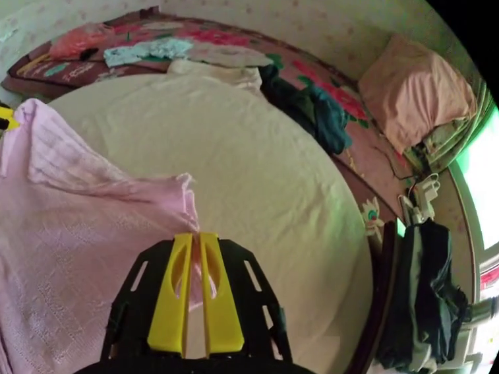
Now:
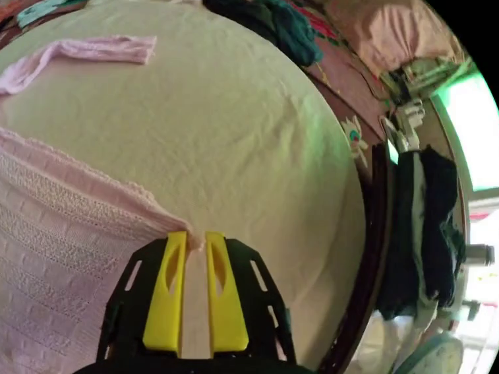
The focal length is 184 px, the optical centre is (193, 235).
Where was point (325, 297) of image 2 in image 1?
[333, 345]
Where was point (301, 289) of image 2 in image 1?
[315, 333]
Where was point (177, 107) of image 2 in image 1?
[242, 185]
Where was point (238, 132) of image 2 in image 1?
[281, 209]
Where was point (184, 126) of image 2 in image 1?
[245, 200]
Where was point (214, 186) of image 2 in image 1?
[261, 245]
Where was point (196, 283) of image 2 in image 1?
hidden
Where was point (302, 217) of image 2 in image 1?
[320, 277]
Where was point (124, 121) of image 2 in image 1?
[205, 187]
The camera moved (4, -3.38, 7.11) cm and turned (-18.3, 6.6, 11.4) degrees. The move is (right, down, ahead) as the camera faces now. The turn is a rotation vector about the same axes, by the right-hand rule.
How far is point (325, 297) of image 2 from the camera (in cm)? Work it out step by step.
In image 1: (333, 345)
Lens distortion: too large to triangulate
Depth by eye ≈ 20.8 cm
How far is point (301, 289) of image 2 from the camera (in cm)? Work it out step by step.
In image 1: (315, 333)
Lens distortion: too large to triangulate
Depth by eye ≈ 20.1 cm
